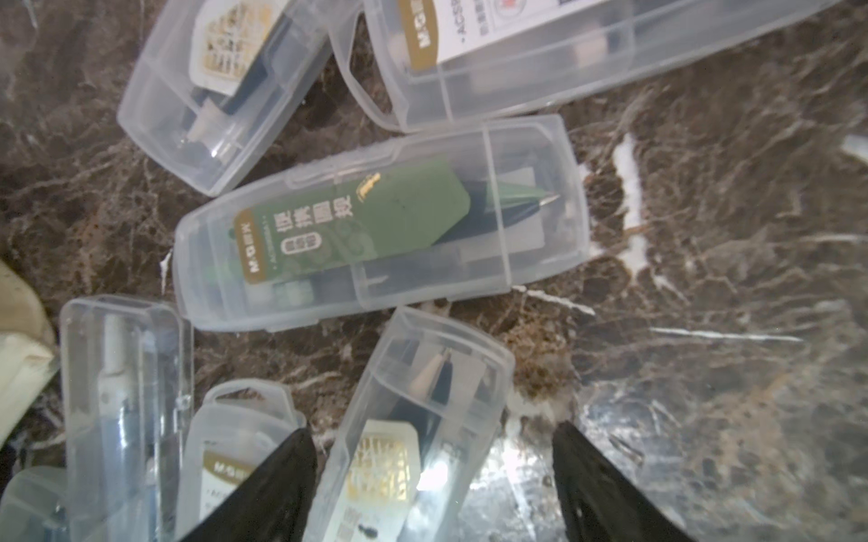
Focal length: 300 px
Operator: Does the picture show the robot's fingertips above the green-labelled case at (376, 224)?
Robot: no
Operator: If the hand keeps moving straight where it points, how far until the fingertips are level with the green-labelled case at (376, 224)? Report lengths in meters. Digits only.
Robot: 0.021
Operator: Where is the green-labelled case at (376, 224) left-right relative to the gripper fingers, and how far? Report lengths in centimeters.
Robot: 1.7 to the left
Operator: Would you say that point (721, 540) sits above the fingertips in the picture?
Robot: no
